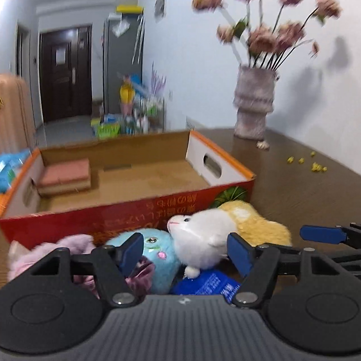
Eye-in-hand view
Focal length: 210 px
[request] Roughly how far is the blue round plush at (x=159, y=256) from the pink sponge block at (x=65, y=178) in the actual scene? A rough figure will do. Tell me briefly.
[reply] About 24cm.
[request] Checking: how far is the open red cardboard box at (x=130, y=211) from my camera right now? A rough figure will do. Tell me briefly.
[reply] Approximately 22cm.
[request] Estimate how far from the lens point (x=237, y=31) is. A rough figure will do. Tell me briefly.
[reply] 45cm or so.
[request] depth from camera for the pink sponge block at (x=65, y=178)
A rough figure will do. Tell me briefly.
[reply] The camera is 33cm from the pink sponge block at (x=65, y=178).
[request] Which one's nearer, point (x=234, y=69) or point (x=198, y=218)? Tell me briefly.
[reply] Point (x=198, y=218) is closest.
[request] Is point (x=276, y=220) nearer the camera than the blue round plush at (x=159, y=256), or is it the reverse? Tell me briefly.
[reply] Looks like the blue round plush at (x=159, y=256).
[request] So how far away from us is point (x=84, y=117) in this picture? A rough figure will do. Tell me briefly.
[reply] Approximately 403cm.
